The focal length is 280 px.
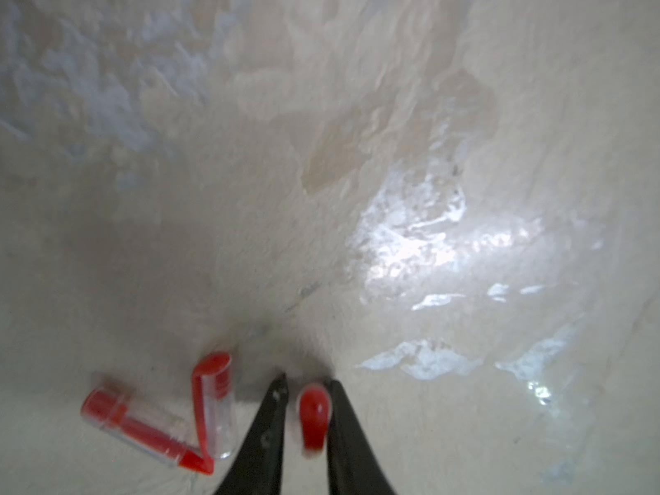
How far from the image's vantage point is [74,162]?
61 mm

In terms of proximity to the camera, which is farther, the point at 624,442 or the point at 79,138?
the point at 624,442

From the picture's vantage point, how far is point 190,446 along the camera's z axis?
0.338ft

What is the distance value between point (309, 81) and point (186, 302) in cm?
6.6

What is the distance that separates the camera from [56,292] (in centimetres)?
7.3

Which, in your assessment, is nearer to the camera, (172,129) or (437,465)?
(172,129)

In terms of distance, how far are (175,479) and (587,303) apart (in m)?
0.163

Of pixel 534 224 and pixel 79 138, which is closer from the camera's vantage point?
pixel 79 138

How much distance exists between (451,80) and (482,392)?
0.100 meters

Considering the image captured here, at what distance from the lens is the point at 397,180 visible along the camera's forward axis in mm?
73

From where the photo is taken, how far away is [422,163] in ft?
0.238

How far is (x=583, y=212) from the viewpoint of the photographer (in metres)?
0.084

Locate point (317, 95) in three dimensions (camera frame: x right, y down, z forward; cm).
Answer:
(-0.3, -3.3, 6.3)

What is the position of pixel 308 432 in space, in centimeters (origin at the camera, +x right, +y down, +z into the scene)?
(-0.6, 4.8, 7.8)

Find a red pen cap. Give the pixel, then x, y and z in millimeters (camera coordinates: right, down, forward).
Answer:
[314,416], at (-5, 43, 77)

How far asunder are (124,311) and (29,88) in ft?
0.185

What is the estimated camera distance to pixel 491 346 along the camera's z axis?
0.329 feet

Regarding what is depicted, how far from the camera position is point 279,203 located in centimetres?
7.2
